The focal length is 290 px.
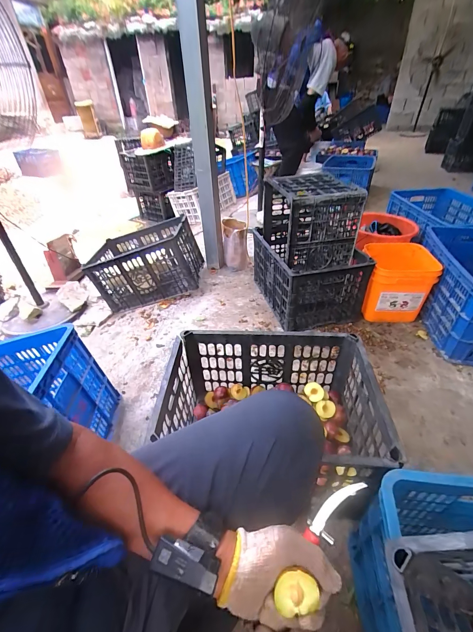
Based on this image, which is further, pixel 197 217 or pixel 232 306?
pixel 197 217

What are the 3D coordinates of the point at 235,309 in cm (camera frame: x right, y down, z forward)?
(-0.4, -3.3, 133.9)

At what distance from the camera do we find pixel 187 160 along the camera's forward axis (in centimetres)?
224.5

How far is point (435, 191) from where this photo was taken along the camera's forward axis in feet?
5.338

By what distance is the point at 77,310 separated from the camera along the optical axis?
4.946ft

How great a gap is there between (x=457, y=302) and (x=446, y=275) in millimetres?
116

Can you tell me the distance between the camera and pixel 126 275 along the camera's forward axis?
136.5 cm

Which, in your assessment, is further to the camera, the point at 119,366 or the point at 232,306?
the point at 232,306

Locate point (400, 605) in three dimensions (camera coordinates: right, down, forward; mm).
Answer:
(187, 329, 331)

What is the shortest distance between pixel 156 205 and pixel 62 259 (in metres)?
1.138

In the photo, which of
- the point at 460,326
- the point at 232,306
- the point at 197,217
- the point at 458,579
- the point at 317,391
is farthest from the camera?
the point at 197,217

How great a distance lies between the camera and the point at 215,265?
5.284 ft

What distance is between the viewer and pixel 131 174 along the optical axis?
2.504 metres

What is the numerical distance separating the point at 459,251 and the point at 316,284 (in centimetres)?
71.2

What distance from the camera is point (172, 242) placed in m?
1.333

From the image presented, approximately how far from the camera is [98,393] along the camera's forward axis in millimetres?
822

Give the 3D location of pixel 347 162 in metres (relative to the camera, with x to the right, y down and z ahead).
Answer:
(0.901, -1.245, 2.330)

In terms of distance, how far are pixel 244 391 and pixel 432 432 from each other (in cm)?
56.4

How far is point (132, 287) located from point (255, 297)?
1.991 ft

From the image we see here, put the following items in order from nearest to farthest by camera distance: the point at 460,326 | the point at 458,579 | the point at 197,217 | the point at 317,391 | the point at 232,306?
the point at 458,579 < the point at 317,391 < the point at 460,326 < the point at 232,306 < the point at 197,217

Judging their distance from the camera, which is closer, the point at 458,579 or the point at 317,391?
the point at 458,579

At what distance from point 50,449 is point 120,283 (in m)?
1.197

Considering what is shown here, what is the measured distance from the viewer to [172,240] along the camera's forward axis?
4.349 feet
